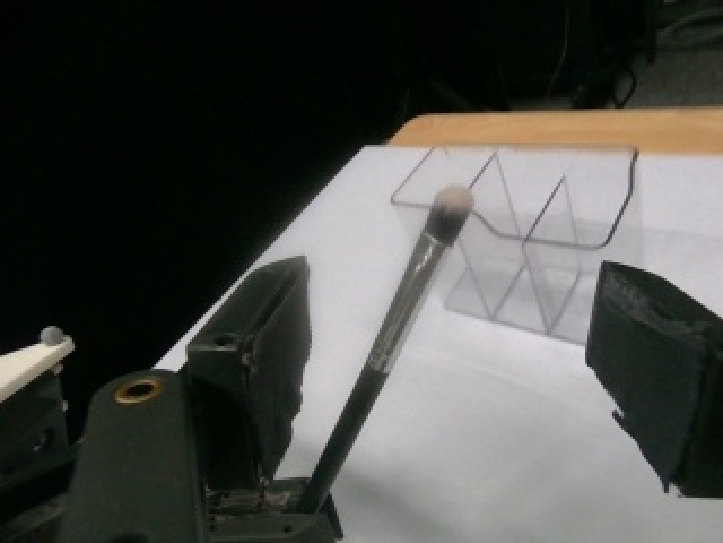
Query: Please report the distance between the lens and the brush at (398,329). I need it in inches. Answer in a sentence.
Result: It's 4.9 inches away.
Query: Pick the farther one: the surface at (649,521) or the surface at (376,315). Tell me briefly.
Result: The surface at (376,315).
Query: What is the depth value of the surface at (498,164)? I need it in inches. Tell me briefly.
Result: Maybe 11.7 inches.
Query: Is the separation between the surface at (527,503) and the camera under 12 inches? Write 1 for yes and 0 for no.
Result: 1
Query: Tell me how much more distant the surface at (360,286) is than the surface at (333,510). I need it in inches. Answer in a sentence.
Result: The surface at (360,286) sits 9.6 inches further back.
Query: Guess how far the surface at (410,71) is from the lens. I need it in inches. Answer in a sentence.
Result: The depth is 57.7 inches.
